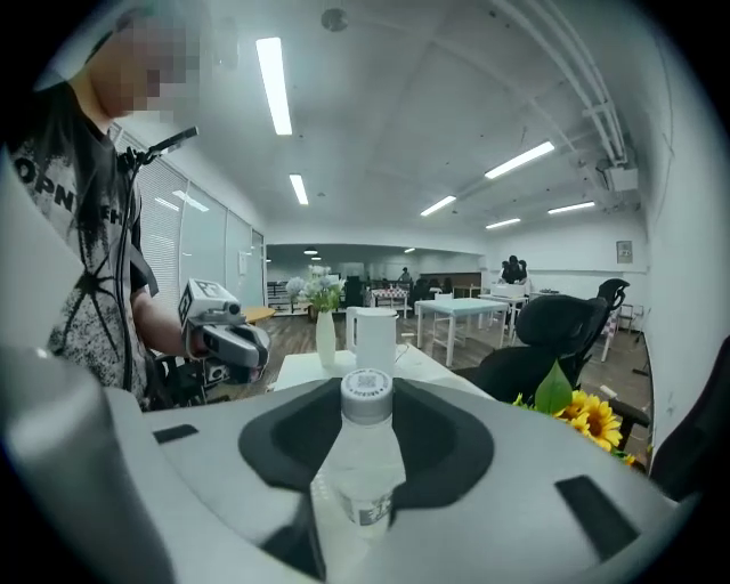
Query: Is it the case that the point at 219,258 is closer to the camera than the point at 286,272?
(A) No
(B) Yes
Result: B
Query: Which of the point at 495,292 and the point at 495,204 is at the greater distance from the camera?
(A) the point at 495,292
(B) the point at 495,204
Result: B
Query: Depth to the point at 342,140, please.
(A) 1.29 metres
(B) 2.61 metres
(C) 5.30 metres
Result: B
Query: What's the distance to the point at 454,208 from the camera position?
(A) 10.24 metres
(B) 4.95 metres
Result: B
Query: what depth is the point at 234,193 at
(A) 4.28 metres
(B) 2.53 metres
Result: B
